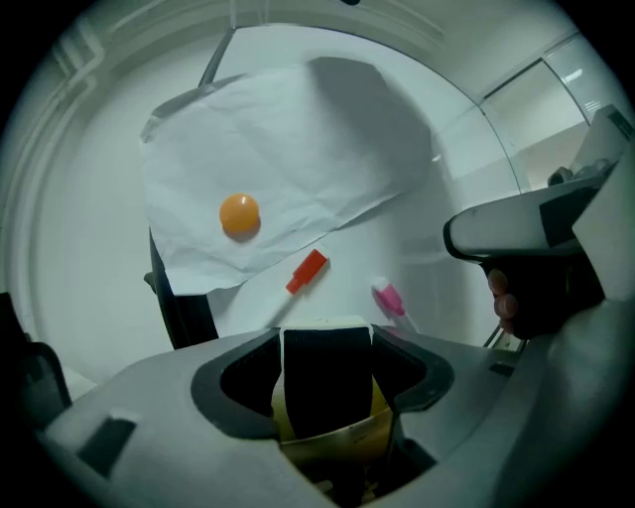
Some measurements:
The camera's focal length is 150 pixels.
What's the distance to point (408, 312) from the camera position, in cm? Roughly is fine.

~13 cm

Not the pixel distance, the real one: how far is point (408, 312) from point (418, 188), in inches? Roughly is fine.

~5 in

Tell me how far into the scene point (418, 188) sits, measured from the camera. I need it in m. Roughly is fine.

~0.14 m

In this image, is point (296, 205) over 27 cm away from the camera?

No

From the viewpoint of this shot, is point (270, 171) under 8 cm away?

No

